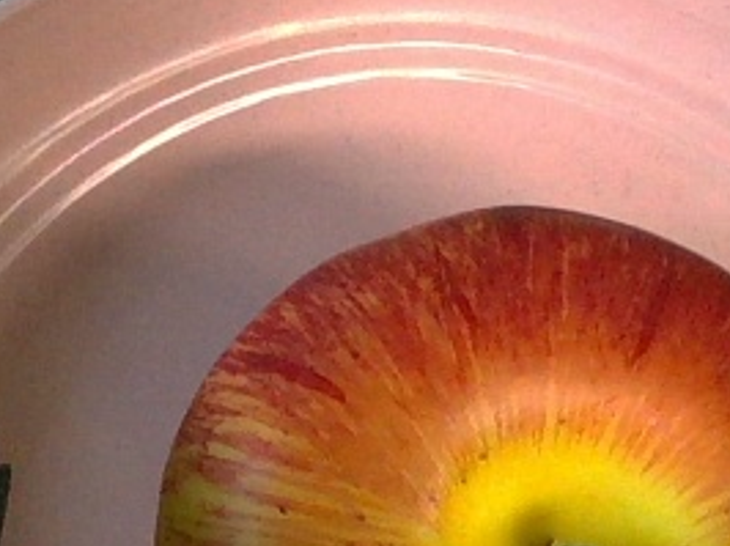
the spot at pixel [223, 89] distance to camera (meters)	0.166
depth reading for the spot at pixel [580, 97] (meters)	0.172
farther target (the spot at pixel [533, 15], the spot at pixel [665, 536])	spot at pixel [533, 15]
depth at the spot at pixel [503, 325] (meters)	0.098
